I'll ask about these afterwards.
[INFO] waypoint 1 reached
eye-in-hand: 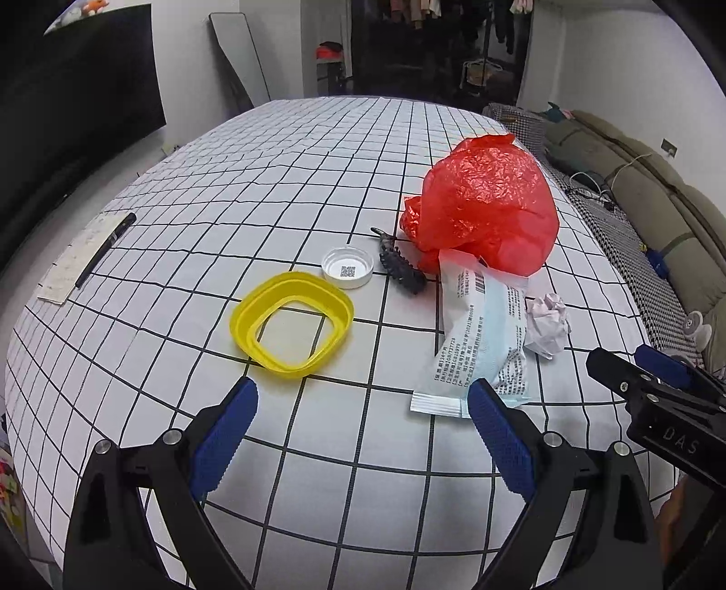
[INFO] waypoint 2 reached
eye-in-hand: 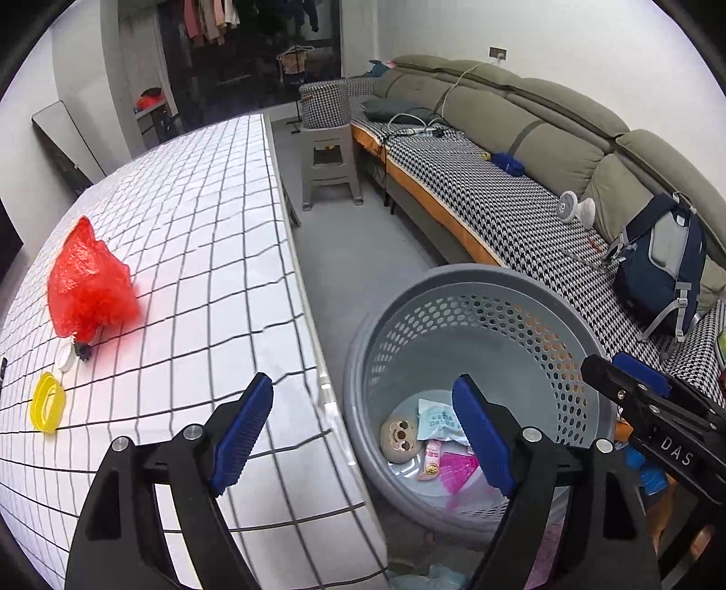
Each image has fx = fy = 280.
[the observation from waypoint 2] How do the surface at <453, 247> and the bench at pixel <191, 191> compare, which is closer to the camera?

the bench at pixel <191, 191>

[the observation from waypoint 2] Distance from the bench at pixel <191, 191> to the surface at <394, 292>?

15.2 inches or so.

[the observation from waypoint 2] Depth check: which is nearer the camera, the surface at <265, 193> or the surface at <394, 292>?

The surface at <394, 292> is in front.

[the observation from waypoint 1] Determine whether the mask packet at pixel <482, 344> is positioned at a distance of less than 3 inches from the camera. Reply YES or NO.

NO

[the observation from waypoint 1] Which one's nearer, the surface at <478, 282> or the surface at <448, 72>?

Pretty sure it's the surface at <478, 282>.

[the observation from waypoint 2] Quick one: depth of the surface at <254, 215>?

Somewhere near 12.1 inches.

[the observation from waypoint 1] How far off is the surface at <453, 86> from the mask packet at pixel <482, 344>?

I get 150.1 inches.

